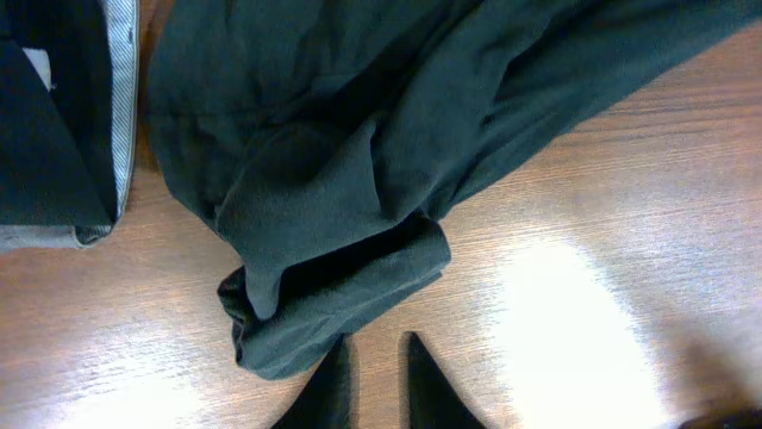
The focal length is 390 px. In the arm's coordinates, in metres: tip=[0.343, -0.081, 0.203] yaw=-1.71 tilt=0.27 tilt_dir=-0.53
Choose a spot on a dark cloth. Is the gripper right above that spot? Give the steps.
Dark cloth: at (56, 166)
Where the gripper would land: (355, 222)
Gap right in the picture: about -0.173 m
Gap up in the picture: about 0.032 m
Picture right, in the arm's axes = (cos(yaw), sin(yaw)) = (cos(-1.71), sin(-1.71)) = (-0.139, -0.990)
Picture up, in the arm's axes = (-sin(yaw), cos(yaw)) = (0.990, -0.139)
Move = gap right * picture right + gap up * picture up = -0.173 * (-0.139, -0.990) + 0.032 * (0.990, -0.139) = (0.056, 0.167) m
Goal = tip + move = (0.343, -0.081) + (0.056, 0.167) = (0.399, 0.086) m
Length of the move = sqrt(0.056^2 + 0.167^2) = 0.176 m
Lined up (within 0.02 m)? 0.176 >= 0.02, so no
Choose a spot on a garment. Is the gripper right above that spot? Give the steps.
Garment: at (345, 111)
Where the gripper would land: (355, 222)
Gap right in the picture: about -0.005 m
Gap up in the picture: about 0.069 m
Picture right, in the arm's axes = (cos(yaw), sin(yaw)) = (cos(-1.71), sin(-1.71)) = (-0.139, -0.990)
Picture up, in the arm's axes = (-sin(yaw), cos(yaw)) = (0.990, -0.139)
Move = gap right * picture right + gap up * picture up = -0.005 * (-0.139, -0.990) + 0.069 * (0.990, -0.139) = (0.069, -0.005) m
Goal = tip + move = (0.343, -0.081) + (0.069, -0.005) = (0.412, -0.086) m
Length of the move = sqrt(0.069^2 + (-0.005)^2) = 0.069 m
Lined up (within 0.02 m)? 0.069 >= 0.02, so no
